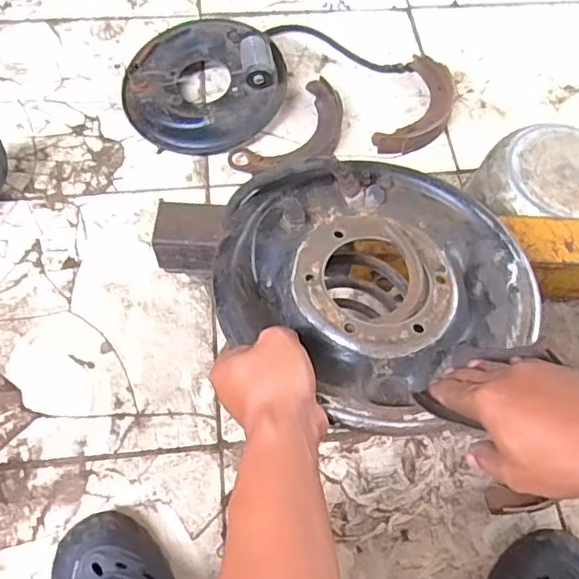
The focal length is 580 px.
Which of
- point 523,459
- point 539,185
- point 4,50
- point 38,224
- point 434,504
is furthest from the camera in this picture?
point 4,50

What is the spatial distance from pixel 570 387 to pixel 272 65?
29.90 inches

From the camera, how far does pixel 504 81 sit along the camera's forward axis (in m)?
1.023

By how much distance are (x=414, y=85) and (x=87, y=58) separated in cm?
57.1

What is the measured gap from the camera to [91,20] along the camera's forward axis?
3.443 feet

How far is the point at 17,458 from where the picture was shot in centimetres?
70.9

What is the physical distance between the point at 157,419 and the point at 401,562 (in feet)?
1.114

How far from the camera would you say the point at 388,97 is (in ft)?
3.295

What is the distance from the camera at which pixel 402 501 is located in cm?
70.3

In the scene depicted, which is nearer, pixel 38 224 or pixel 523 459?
pixel 523 459

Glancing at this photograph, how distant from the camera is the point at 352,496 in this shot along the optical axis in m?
0.702

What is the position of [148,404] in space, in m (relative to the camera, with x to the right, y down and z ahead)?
(-0.180, 0.148, 0.743)

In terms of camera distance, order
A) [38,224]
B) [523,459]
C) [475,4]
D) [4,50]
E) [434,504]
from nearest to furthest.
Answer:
[523,459] < [434,504] < [38,224] < [4,50] < [475,4]

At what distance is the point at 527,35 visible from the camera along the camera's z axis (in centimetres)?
108.1

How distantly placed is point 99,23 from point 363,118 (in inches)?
20.11

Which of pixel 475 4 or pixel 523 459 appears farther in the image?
pixel 475 4

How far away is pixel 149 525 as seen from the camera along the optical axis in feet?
2.246

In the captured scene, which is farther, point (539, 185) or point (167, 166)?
point (167, 166)

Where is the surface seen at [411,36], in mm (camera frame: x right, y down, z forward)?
(226, -468, 1071)

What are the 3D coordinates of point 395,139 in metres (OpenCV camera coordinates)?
(0.169, -0.239, 0.926)

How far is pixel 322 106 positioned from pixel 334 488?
59.7 cm

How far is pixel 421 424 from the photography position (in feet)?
1.368

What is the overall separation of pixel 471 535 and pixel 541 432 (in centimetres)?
43.0
